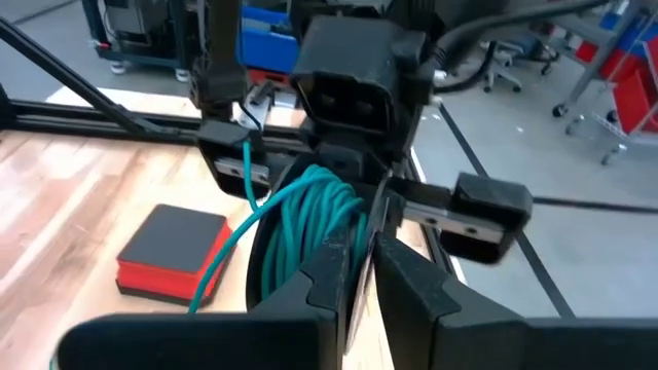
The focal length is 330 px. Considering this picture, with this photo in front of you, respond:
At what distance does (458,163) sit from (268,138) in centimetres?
173.5

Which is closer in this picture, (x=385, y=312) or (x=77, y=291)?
(x=385, y=312)

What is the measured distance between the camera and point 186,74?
2374mm

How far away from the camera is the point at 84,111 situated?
0.62m

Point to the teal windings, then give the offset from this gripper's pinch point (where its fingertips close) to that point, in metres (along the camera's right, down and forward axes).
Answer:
(307,215), offset (-0.019, -0.008, 0.019)

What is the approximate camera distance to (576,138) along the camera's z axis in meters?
2.66

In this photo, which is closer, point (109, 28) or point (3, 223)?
point (3, 223)

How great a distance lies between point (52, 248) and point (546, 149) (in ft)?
9.29

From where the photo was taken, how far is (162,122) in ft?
2.09

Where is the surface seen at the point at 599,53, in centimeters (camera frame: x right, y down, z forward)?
(212.3, -104.9, 259.1)

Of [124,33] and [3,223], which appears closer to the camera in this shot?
[3,223]

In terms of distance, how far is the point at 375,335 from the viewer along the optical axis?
393 millimetres

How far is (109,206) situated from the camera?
0.48 m

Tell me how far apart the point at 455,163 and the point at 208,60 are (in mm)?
1889

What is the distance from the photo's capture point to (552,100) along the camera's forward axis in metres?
3.21

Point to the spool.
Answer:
(362, 222)

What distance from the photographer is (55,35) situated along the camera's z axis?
2.64 m

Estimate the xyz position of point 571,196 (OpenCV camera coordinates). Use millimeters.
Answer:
(1480, 60, 2024)

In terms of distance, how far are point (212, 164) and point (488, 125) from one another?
276.6 centimetres
